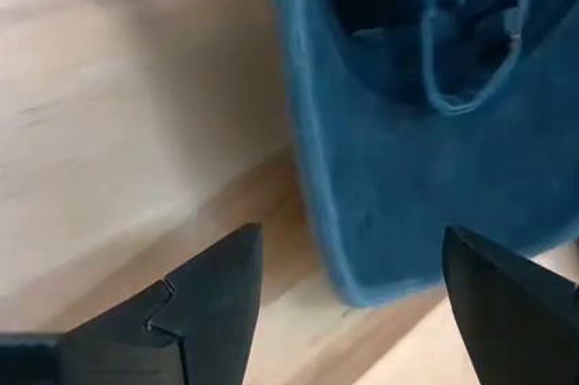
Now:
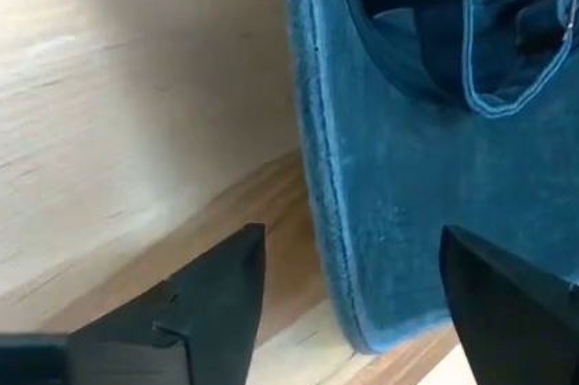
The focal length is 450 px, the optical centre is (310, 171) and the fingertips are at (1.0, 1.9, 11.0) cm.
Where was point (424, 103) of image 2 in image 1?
[396, 104]
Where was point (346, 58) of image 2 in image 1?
[328, 73]
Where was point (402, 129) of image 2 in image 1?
[378, 125]
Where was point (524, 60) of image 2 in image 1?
[482, 65]
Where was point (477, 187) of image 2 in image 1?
[443, 170]
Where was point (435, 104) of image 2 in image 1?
[405, 104]
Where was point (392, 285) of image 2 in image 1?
[376, 259]
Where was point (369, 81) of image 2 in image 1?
[348, 86]
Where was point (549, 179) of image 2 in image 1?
[504, 163]
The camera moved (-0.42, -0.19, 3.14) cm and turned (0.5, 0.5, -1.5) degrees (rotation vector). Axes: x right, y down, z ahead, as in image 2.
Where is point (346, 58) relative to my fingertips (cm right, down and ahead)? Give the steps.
In image 1: (328, 73)
Lens distortion: small
With the camera's turn undone = (328, 73) rotated by (-0.5, -0.5, 1.5) degrees = (327, 78)
Shift in y = 78 − 58 = 20 px
Pixels from centre = 78 − 171 = -93 px
Depth = (focal length × move down − pixels from centre × move ahead) / shift = (450 × (-0.19) − (-93) × 3.14) / 20 = (-85.5 − (-292.02)) / 20 = 206.52 / 20 = 10.3 cm
Right of the camera = (x − centre x) × depth / focal length = (346 − 310) × 10.3 / 450 = 0.8 cm
Down from the camera = (y − centre y) × depth / focal length = (58 − 171) × 10.3 / 450 = -2.6 cm
From the fingertips = (right, down, depth) − fingertips = (0.8, -2.6, 10.3) − (1.0, 1.9, 11.0) = (-0.2, -4.5, -0.7) cm
Between the fingers? no
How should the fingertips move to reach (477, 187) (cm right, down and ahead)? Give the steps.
In image 1: (443, 170)
Lens distortion: small
With the camera's turn undone = (443, 170) rotated by (-0.5, -0.5, 1.5) degrees = (439, 177)
Shift in x = 439 − 477 = -38 px
Pixels from centre = 439 − 310 = 129 px
Depth = (focal length × move right − pixels from centre × move ahead) / shift = (450 × (-0.42) − 129 × 3.14) / (-38) = (-189 − 405.06) / (-38) = -594.06 / (-38) = 15.6 cm
Right of the camera = (x − centre x) × depth / focal length = (477 − 310) × 15.6 / 450 = 5.8 cm
Down from the camera = (y − centre y) × depth / focal length = (187 − 171) × 15.6 / 450 = 0.6 cm
From the fingertips = (right, down, depth) − fingertips = (5.8, 0.6, 15.6) − (1.0, 1.9, 11.0) = (4.8, -1.3, 4.6) cm
Between the fingers? no
